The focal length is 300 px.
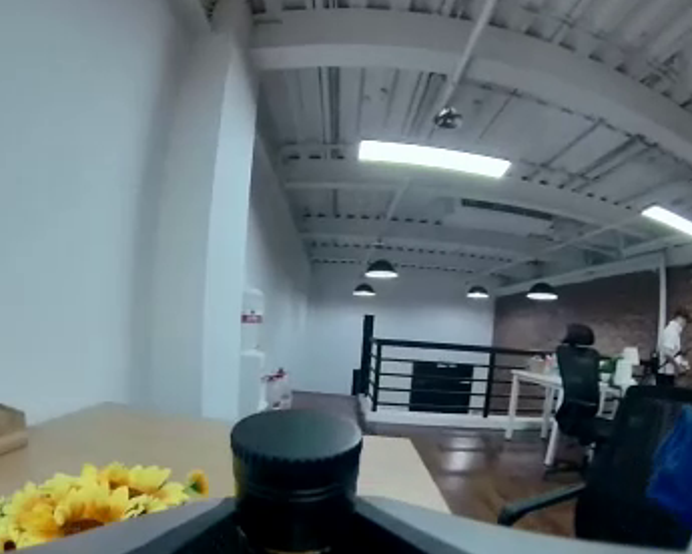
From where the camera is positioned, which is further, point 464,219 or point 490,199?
point 464,219

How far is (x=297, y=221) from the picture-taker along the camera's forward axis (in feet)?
15.276

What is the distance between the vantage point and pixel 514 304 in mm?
4933

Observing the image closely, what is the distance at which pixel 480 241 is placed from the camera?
474.8 centimetres

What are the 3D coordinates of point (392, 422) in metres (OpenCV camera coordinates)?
(0.564, 1.589, 3.153)

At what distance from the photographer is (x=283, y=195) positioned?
3619 mm

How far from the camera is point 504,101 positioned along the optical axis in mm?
2304

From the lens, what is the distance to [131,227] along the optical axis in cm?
96.6

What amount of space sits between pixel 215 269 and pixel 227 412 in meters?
0.723

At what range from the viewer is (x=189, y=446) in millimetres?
550

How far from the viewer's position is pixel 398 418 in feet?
10.479

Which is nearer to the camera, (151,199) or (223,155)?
(151,199)

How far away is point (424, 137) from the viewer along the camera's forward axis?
2.894m

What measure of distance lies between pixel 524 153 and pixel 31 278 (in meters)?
3.756

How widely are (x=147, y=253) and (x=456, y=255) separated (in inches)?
180.37

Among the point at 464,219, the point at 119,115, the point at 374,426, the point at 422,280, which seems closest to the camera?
the point at 119,115

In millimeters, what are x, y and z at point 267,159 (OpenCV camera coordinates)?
(-669, -1083, 2675)

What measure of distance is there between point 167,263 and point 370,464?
1.081 metres

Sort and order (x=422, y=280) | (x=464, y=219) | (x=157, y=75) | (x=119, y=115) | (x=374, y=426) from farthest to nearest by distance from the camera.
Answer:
1. (x=422, y=280)
2. (x=464, y=219)
3. (x=374, y=426)
4. (x=157, y=75)
5. (x=119, y=115)

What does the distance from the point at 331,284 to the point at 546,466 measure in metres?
3.479

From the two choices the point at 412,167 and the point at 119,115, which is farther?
the point at 412,167

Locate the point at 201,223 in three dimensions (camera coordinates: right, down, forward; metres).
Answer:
(-0.583, -0.239, 1.169)

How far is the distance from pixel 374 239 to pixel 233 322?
11.469 ft
